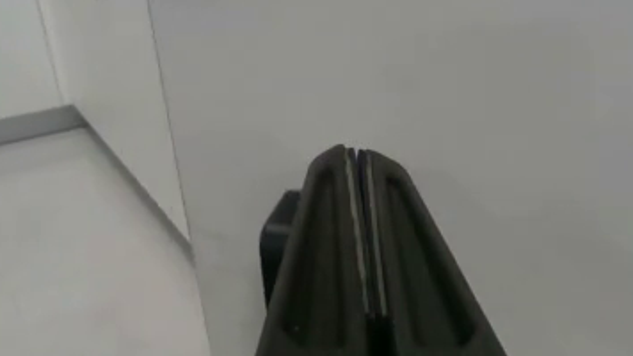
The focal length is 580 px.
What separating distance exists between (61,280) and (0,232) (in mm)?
391

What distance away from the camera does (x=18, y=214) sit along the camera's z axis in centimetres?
170.2

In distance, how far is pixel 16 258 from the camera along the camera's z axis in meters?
1.46

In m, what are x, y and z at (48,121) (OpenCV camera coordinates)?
(-1.087, -0.226, 2.317)

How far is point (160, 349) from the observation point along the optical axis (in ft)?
3.63

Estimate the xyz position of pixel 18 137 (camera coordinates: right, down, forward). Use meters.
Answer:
(-1.191, -0.159, 2.276)

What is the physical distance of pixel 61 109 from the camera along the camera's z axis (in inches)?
91.68

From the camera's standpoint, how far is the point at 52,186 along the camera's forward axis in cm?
189.8

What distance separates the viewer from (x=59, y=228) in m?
1.60

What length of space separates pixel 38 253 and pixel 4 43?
1.03 m

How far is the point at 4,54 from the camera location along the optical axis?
83.62 inches

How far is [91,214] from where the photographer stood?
66.06 inches

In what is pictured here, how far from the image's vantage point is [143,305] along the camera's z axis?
4.109 ft

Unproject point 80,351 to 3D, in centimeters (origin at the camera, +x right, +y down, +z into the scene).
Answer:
(-46.4, 34.2, 111.6)
